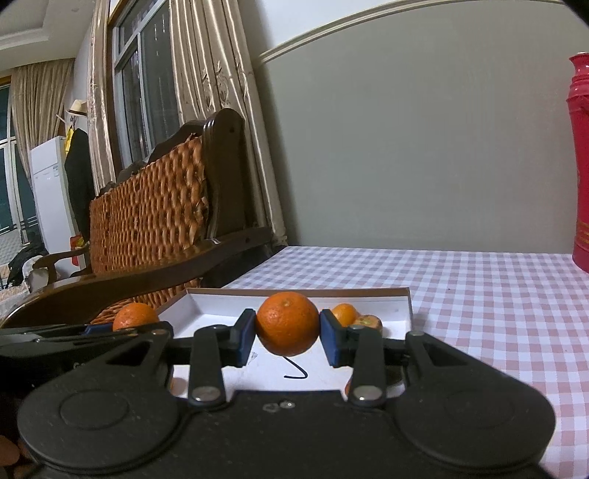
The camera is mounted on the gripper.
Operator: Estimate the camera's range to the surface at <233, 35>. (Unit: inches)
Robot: Measured from the camera, the surface at <233, 35> is 23.5 inches away.
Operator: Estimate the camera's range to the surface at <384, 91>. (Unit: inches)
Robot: Measured from the camera, the surface at <384, 91> is 19.3 inches away.
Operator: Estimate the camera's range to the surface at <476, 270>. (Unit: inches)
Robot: Measured from the camera, the surface at <476, 270> is 14.8 inches away.
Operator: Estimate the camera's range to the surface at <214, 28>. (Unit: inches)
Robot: Measured from the camera, the surface at <214, 28> is 24.0 inches away.
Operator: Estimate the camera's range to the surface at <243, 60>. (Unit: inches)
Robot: Measured from the camera, the surface at <243, 60> is 24.2 inches away.
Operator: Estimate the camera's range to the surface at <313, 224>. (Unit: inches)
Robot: Measured from the camera, the surface at <313, 224> is 28.4 inches away.
